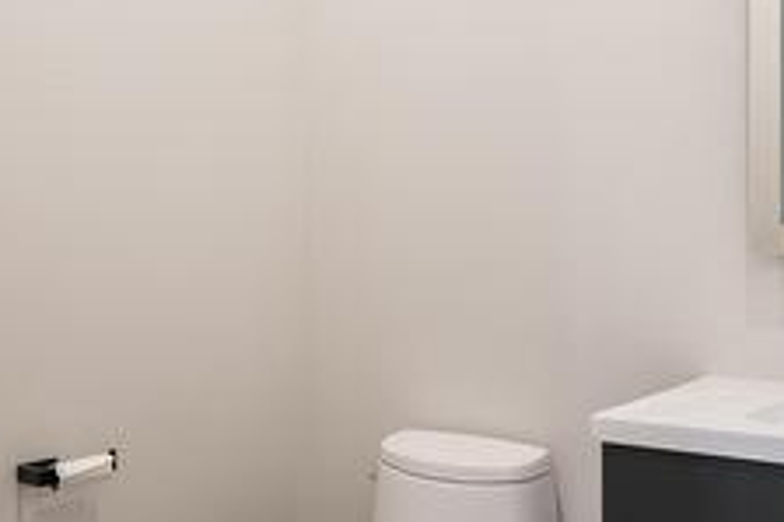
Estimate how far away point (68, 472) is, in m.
1.492
